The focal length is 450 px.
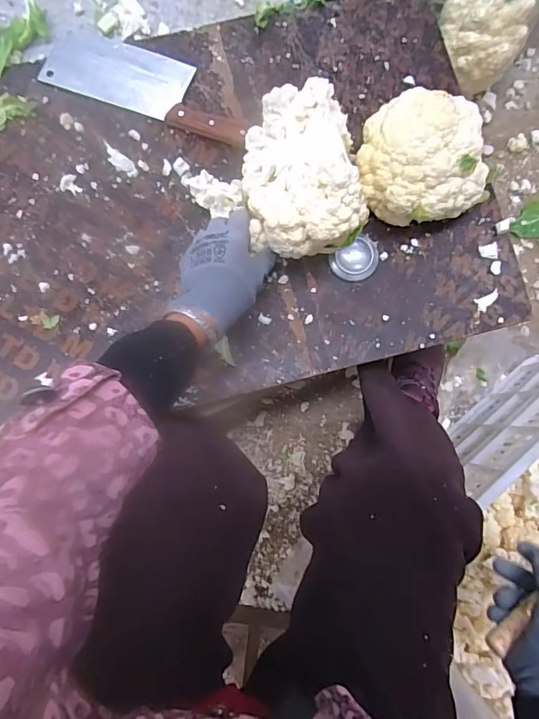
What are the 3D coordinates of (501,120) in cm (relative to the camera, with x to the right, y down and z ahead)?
(49.9, -51.3, 96.4)

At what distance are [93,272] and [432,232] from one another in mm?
451

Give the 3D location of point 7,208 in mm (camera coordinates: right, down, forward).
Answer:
(-344, -199, 589)

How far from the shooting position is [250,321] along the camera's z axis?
1.872 ft

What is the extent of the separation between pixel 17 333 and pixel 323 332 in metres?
0.39

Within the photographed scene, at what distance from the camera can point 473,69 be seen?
0.84m

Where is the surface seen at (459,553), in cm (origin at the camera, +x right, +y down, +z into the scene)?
(15.7, 16.0, 37.1)

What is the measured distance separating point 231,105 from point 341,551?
1.886 ft

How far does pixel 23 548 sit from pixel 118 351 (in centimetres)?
18.4

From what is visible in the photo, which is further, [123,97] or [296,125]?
[123,97]

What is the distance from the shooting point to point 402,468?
1.235 feet

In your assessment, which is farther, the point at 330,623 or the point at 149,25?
the point at 149,25

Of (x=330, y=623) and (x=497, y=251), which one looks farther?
(x=497, y=251)

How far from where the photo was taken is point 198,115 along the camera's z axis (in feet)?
1.96

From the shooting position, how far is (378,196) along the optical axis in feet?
1.81

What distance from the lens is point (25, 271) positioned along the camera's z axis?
1.897 ft

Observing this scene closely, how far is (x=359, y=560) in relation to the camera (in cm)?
36.9

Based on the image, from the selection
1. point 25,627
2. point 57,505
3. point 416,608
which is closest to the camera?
point 25,627

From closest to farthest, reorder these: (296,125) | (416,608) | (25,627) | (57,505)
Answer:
(25,627) < (57,505) < (416,608) < (296,125)

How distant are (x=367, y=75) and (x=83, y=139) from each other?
402 mm

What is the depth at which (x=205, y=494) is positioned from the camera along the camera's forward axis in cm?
34.2

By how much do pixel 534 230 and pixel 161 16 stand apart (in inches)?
31.06

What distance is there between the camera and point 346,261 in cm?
57.0
